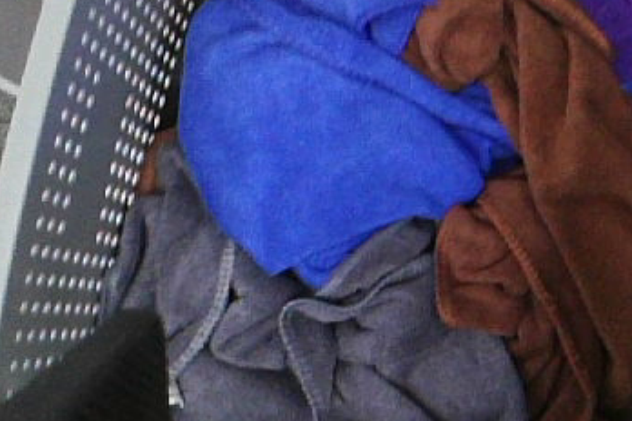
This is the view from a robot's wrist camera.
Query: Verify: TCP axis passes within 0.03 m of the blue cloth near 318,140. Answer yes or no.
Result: no
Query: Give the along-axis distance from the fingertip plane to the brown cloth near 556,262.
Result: roughly 0.232 m
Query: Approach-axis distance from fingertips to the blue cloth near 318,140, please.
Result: roughly 0.269 m
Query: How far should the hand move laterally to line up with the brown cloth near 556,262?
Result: 0.070 m right
